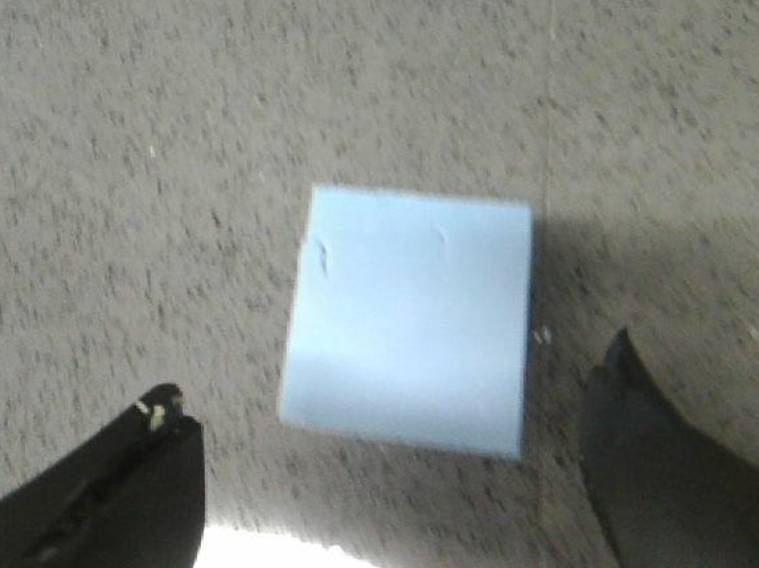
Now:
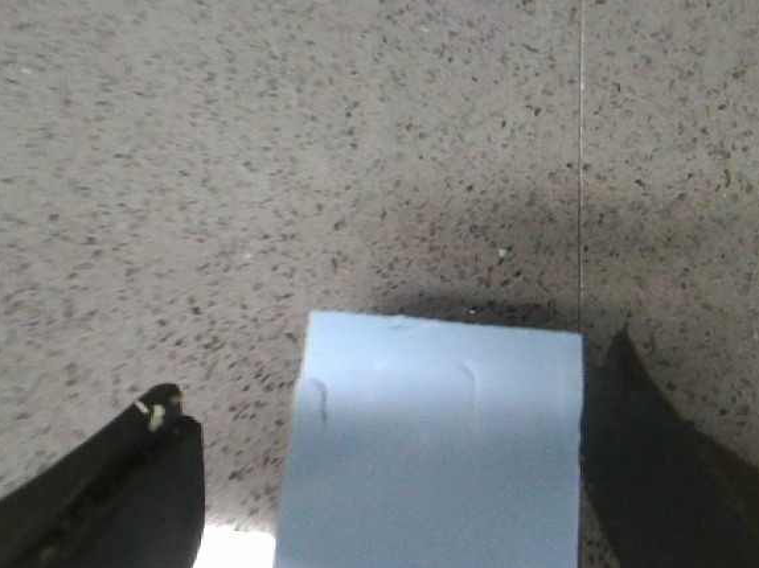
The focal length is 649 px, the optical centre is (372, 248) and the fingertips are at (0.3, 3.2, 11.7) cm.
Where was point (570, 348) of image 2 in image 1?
[523, 219]
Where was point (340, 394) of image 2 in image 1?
[337, 255]
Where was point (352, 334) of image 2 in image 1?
[347, 207]
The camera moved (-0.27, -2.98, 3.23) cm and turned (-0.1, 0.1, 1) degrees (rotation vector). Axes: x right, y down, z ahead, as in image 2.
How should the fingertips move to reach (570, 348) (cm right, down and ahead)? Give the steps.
In image 1: (523, 219)
Lens distortion: small
Corrected for the turn = (523, 219) rotated by (0.1, -0.1, -1) degrees = (521, 215)
Shift in y = 215 - 348 = -133 px
Pixels from centre = 215 - 248 = -33 px
Depth = (focal length * move down - pixels from centre * move ahead) / shift = (649 * (-2.98) - (-33) * 3.23) / (-133) = (-1934.02 - (-106.59)) / (-133) = -1827.43 / (-133) = 13.7 cm
Right of the camera = (x - centre x) * depth / focal length = (570 - 372) * 13.7 / 649 = 4.2 cm
Down from the camera = (y - centre y) * depth / focal length = (348 - 248) * 13.7 / 649 = 2.1 cm
From the fingertips = (right, down, depth) - fingertips = (4.2, 2.1, 13.7) - (0.3, 3.2, 11.7) = (3.9, -1.1, 2.0) cm
Between the fingers? no
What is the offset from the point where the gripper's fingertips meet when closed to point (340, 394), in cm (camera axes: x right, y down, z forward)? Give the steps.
In image 1: (337, 255)
Lens distortion: small
Corrected for the turn = (337, 255) rotated by (0.1, -0.1, -1) degrees = (336, 254)
Shift in y = 254 - 394 = -140 px
Pixels from centre = 254 - 248 = 6 px
Depth = (focal length * move down - pixels from centre * move ahead) / shift = (649 * (-2.98) - 6 * 3.23) / (-140) = (-1934.02 - 19.38) / (-140) = -1953.4 / (-140) = 14.0 cm
Right of the camera = (x - centre x) * depth / focal length = (340 - 372) * 14.0 / 649 = -0.7 cm
Down from the camera = (y - centre y) * depth / focal length = (394 - 248) * 14.0 / 649 = 3.1 cm
From the fingertips = (right, down, depth) - fingertips = (-0.7, 3.1, 14.0) - (0.3, 3.2, 11.7) = (-1.0, -0.1, 2.3) cm
Between the fingers? no
